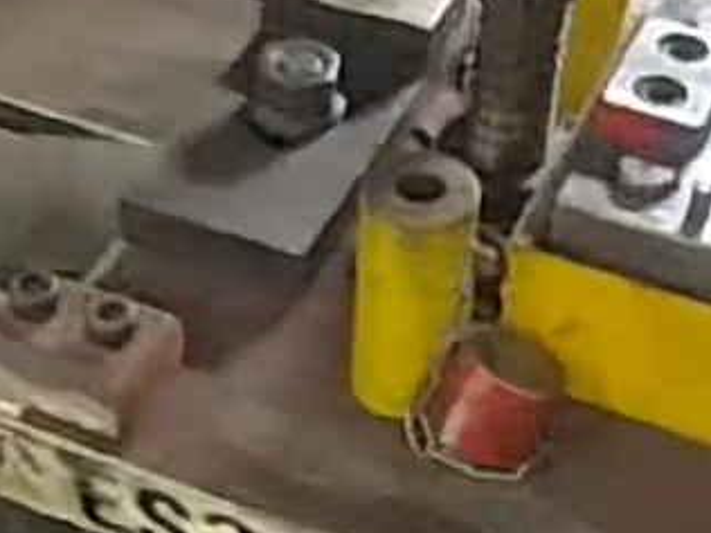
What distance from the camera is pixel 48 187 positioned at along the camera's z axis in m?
0.802

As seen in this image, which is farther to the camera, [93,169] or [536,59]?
[93,169]

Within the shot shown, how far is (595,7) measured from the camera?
0.672m

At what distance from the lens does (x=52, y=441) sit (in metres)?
0.570

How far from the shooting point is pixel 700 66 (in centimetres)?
57.2

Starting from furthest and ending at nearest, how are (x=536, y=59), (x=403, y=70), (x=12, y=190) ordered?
(x=12, y=190) > (x=403, y=70) > (x=536, y=59)

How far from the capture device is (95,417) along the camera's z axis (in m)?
0.551

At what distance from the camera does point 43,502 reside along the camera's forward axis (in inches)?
23.41

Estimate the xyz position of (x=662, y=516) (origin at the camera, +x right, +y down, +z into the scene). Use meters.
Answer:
(0.109, 0.089, 0.555)

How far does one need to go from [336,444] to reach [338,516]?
1.30 inches

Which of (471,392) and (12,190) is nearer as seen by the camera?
(471,392)

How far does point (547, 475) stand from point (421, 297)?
0.083m

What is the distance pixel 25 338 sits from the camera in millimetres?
555

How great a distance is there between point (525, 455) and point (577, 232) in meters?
0.082

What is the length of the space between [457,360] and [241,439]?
82 millimetres

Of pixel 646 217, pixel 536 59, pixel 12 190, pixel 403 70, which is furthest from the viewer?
pixel 12 190

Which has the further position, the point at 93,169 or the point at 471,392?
the point at 93,169

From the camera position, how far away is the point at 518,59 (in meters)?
0.593

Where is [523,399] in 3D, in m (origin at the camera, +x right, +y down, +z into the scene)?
(0.058, 0.046, 0.538)

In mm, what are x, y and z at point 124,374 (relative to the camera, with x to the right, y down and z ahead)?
(-80, 37, 548)

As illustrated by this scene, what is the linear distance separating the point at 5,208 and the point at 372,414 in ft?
0.965

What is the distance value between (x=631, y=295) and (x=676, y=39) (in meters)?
0.107
